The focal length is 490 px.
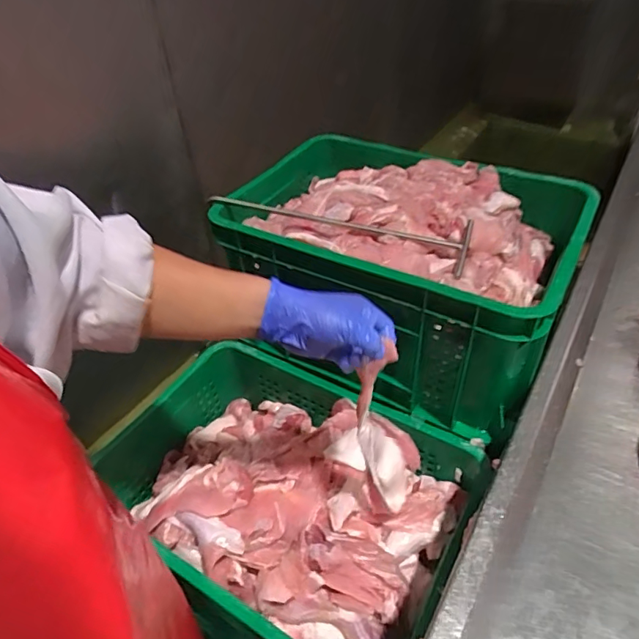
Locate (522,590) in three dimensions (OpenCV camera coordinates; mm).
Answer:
(206, 275, 496)

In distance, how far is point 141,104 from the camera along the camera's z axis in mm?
944

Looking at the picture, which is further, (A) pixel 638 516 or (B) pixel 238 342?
(B) pixel 238 342

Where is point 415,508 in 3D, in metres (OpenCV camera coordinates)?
(0.140, 0.275, 0.710)

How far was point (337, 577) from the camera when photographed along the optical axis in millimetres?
647

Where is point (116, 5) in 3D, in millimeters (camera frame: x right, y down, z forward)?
(-361, -559, 871)

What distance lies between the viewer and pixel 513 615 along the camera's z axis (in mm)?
480

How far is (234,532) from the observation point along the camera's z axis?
0.68m

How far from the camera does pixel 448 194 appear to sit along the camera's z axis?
0.77 metres

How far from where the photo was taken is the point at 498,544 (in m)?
0.52

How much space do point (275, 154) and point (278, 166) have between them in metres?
0.12

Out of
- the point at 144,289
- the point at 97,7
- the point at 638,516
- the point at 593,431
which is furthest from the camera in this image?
the point at 97,7

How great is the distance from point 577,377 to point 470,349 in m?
0.19

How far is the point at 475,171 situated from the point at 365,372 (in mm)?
474

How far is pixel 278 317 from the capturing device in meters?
0.48

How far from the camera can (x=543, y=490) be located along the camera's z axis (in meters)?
0.58

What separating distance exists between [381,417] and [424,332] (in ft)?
0.57

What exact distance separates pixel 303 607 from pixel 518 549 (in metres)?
0.29

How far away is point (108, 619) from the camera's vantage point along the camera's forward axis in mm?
256

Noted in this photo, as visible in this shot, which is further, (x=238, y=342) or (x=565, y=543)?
(x=238, y=342)

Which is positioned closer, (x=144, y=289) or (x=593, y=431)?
(x=144, y=289)

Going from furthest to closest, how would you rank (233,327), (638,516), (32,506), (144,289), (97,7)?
(97,7) → (638,516) → (233,327) → (144,289) → (32,506)

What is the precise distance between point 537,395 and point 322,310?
0.35 meters
